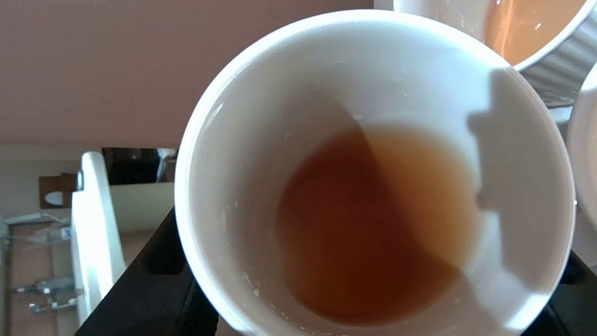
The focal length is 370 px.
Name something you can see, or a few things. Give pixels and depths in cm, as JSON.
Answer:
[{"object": "small white cup", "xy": [373, 194], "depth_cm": 13.3}]

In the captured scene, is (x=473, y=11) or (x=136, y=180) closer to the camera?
(x=473, y=11)

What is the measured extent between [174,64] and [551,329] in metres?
0.400

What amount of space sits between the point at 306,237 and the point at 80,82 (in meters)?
0.337

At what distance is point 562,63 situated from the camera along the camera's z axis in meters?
0.145

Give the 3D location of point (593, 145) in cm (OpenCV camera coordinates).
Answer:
(10.7, -0.8, 12.8)

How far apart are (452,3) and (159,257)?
19.4cm

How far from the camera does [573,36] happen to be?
5.35 inches

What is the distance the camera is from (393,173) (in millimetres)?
128

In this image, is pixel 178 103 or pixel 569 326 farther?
pixel 178 103

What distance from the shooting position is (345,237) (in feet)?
0.433

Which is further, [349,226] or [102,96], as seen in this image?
[102,96]

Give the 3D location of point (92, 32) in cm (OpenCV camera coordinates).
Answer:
(-18.2, -12.0, 34.4)

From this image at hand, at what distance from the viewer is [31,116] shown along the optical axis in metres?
0.374

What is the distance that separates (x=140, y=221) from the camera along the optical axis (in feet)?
6.013

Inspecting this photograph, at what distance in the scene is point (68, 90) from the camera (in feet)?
1.219

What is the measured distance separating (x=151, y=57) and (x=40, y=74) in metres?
0.096

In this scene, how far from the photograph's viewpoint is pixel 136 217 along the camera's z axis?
183.0 cm
